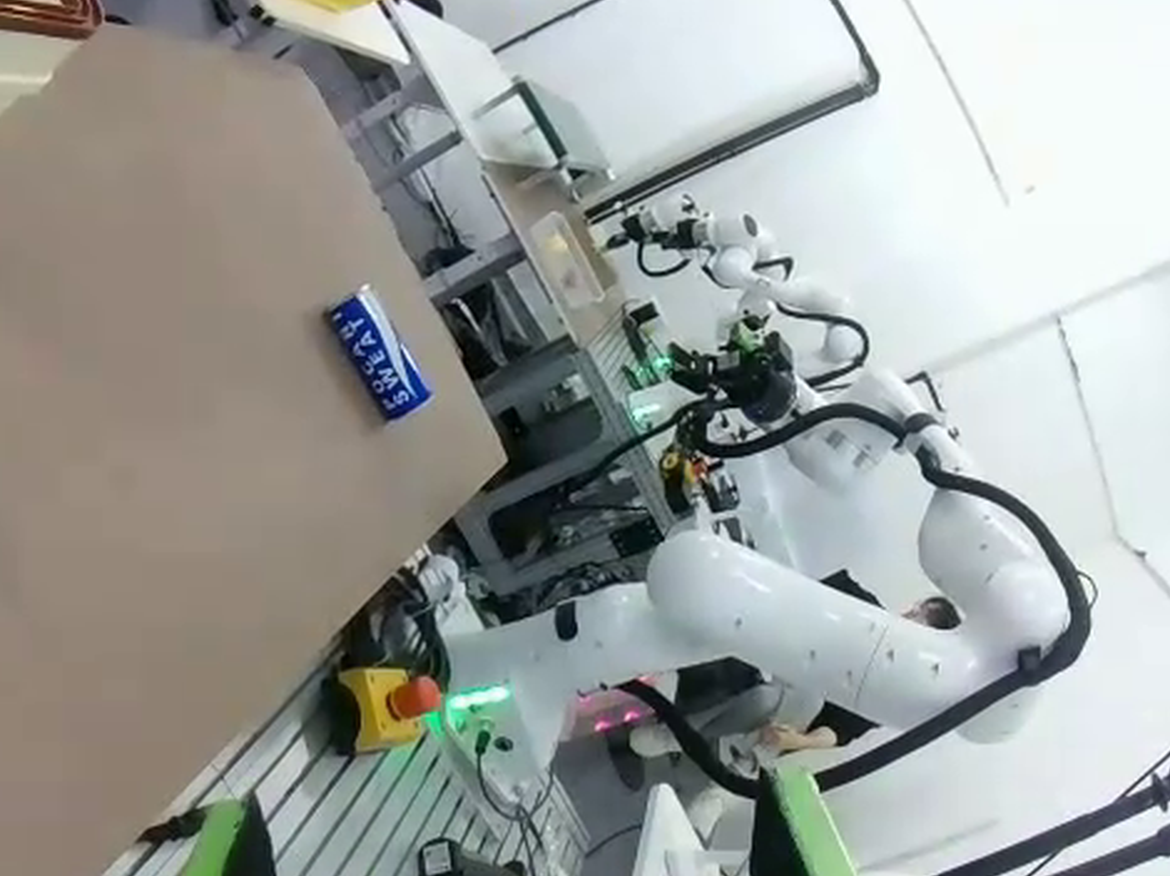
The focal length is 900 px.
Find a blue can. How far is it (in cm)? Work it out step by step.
Pixel: (374, 349)
Endpoints: (346, 299), (410, 411)
Apparent span = sqrt((410 - 346)**2 + (411 - 299)**2) = 129 px
True span ~ 13.0 cm
Depth = focal length * true span / apparent span = 900 * 13.0 / 129 = 90.7 cm
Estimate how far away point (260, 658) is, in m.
0.610
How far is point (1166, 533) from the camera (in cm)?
369.8
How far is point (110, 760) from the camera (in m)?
0.466
